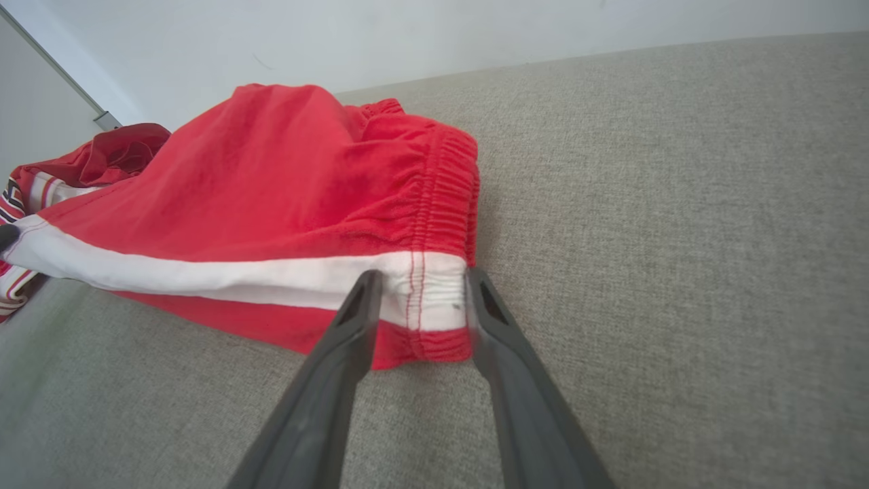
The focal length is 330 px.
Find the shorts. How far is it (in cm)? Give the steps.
Position in the image: (272, 176)
Edges: (229, 332), (285, 86)
Size in the image = √((285 − 229)² + (332 − 86)²) = 252 px
True size ≈ 13.1 cm
Depth = focal length × true size / size in the image = 330 × 13.1 / 252 = 17.2 cm
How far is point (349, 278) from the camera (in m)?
0.120
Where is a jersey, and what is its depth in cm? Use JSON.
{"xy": [89, 160], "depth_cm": 32.0}
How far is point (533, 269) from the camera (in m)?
0.125
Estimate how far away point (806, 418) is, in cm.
7.6
